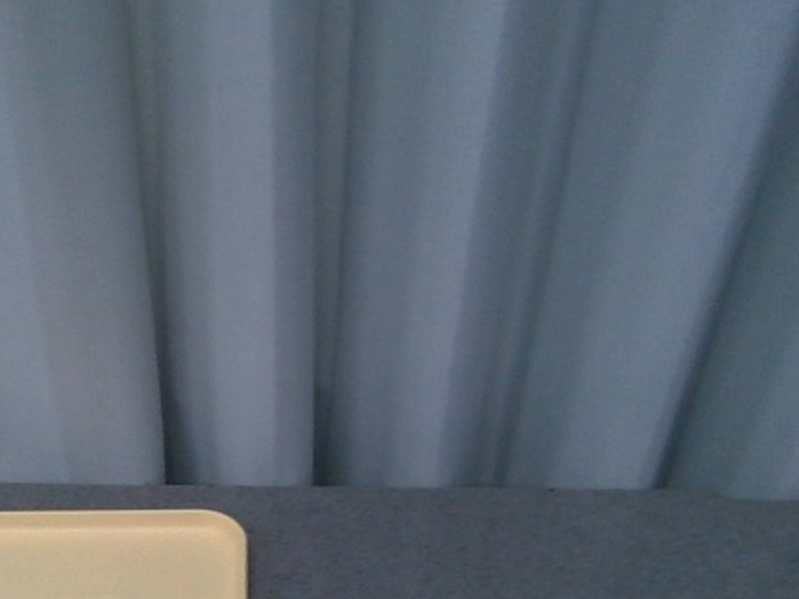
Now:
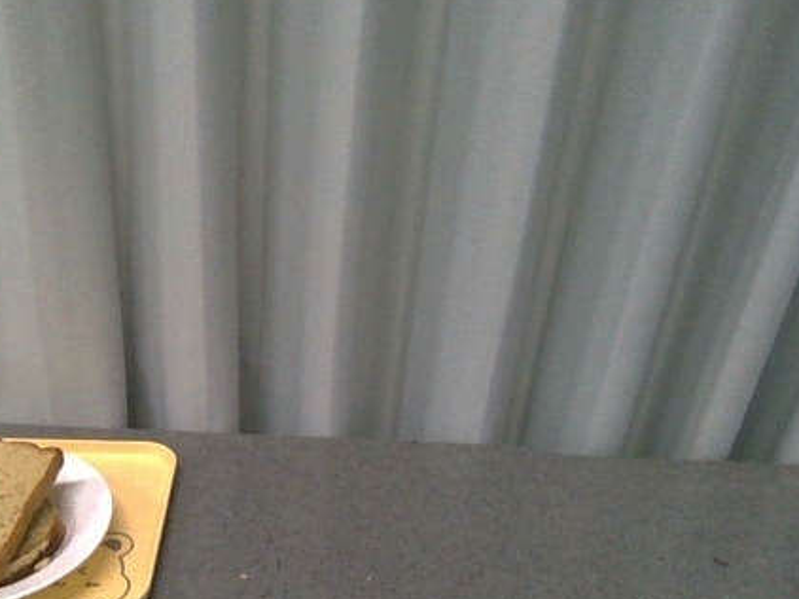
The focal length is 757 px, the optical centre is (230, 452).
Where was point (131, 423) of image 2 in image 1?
[171, 475]
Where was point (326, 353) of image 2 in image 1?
[437, 379]
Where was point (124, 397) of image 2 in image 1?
[160, 441]
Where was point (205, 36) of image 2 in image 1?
out of view
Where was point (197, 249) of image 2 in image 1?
[266, 244]
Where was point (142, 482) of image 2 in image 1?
[204, 573]
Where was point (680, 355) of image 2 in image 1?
out of view
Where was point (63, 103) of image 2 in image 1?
[73, 38]
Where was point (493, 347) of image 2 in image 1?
[666, 365]
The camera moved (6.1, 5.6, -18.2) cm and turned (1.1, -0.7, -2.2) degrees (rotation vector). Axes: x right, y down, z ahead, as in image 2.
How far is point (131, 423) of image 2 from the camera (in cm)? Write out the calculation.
Match in image 1: (171, 475)
Lens distortion: small
With the camera's turn undone = (171, 475) rotated by (-1.1, 0.7, 2.2) degrees = (179, 487)
Parallax in y = 487 − 423 = 64 px
Pixels from centre = 487 − 452 = 35 px
Depth = (focal length × move down − pixels from centre × move ahead) / parallax = (757 × 5.6 − 35 × (-18.2)) / 64 = (4239.2 − (-637)) / 64 = 4876.2 / 64 = 76.2 cm
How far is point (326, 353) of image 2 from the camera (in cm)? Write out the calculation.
Match in image 1: (437, 379)
Lens distortion: small
With the camera's turn undone = (437, 379) rotated by (-1.1, 0.7, 2.2) degrees = (449, 402)
Parallax in x = 449 − 326 = 123 px
Pixels from centre = 449 − 230 = 219 px
Depth = (focal length × move right − pixels from centre × move ahead) / parallax = (757 × 6.1 − 219 × (-18.2)) / 123 = (4617.7 − (-3985.8)) / 123 = 8603.5 / 123 = 69.9 cm
